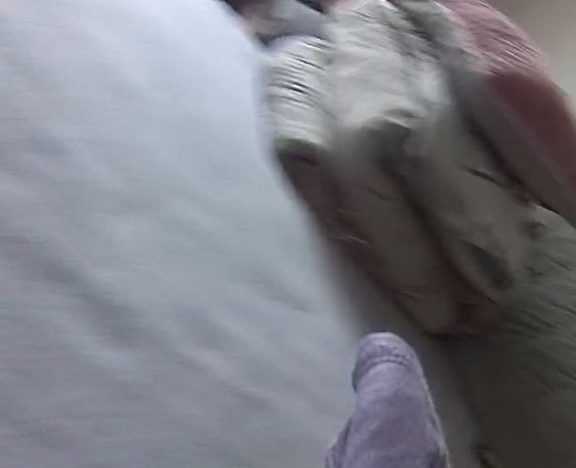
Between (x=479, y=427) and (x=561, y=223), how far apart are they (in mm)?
558

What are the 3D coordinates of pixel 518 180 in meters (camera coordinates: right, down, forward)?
(0.390, -0.102, 1.035)

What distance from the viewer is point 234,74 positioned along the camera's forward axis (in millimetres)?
1116

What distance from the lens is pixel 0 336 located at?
282mm

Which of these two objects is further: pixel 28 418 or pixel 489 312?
pixel 489 312

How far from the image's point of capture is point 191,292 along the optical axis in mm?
489

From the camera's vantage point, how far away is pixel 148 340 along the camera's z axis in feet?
1.299

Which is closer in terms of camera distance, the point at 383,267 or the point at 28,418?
the point at 28,418

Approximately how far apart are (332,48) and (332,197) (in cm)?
41.1

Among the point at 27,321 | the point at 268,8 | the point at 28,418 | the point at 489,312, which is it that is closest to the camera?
the point at 28,418

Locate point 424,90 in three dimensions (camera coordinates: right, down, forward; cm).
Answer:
(21.6, -24.0, 100.2)

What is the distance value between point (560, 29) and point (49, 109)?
6.748ft

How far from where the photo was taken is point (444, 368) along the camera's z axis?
1.135 metres

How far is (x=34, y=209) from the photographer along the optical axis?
1.213 ft

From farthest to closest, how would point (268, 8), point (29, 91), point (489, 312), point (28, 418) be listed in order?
point (268, 8)
point (489, 312)
point (29, 91)
point (28, 418)

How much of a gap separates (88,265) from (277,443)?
0.191 m

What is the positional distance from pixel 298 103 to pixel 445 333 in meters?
0.534

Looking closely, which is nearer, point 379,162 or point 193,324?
point 193,324

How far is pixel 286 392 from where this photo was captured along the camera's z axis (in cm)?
52.2

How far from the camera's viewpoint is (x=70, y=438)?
280 mm

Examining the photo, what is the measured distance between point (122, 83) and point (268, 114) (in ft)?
1.711

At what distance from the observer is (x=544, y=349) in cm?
114.8

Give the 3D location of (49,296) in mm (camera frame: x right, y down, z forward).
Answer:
(-134, 30, 334)
